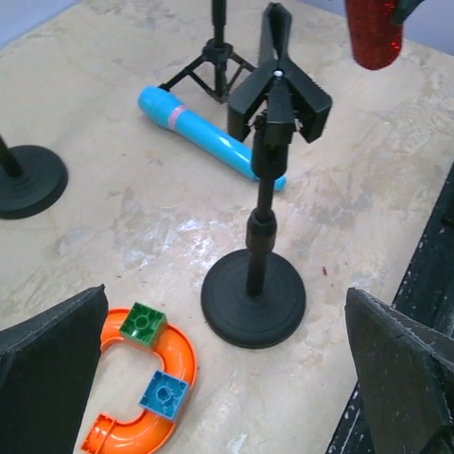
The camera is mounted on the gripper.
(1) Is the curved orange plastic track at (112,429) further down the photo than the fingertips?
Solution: yes
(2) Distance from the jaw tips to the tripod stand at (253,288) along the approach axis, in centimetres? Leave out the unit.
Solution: 14.3
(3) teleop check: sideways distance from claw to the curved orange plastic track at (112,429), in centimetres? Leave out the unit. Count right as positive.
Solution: -10.9
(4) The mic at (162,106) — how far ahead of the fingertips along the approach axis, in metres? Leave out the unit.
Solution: 0.402
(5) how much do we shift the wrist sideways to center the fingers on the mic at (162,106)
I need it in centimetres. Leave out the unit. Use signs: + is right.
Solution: -10.4
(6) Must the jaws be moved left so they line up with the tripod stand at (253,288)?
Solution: no
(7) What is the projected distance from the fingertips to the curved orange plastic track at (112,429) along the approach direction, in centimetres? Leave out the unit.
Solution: 2.3
